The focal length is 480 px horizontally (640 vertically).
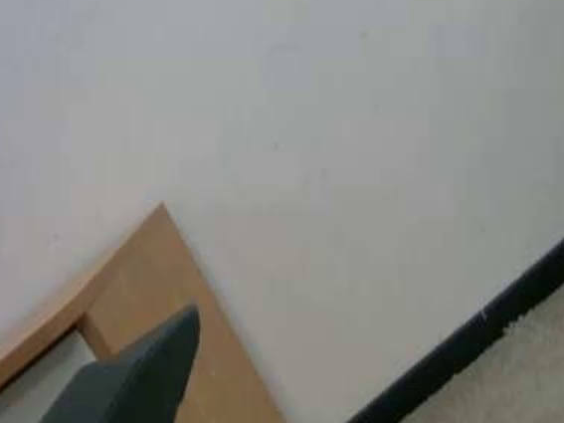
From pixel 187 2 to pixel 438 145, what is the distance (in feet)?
1.325

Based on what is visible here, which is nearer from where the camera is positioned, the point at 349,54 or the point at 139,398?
the point at 139,398

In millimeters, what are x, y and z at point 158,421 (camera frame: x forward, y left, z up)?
(108, 26, -34)

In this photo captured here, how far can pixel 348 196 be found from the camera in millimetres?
763

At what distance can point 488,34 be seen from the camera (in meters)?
0.740

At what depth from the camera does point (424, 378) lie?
821 mm

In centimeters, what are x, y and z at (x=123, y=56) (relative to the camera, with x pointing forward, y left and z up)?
(72.1, 21.3, 15.8)

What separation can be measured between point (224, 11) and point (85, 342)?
0.424 meters

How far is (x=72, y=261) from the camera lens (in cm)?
75.5

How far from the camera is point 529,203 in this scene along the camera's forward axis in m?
0.783

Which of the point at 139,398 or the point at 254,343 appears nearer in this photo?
the point at 139,398

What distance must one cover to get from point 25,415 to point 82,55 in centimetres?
40.8

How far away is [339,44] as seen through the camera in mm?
732

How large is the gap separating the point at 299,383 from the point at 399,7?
0.476 m

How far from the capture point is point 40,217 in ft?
2.443

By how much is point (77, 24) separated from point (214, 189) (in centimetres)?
24.0

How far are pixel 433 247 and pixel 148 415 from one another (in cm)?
73.6

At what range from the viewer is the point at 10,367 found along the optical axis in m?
0.403

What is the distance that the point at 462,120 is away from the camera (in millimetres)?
756

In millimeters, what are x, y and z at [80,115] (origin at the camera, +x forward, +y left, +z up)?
(728, 274, 97)

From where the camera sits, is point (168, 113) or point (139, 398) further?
point (168, 113)
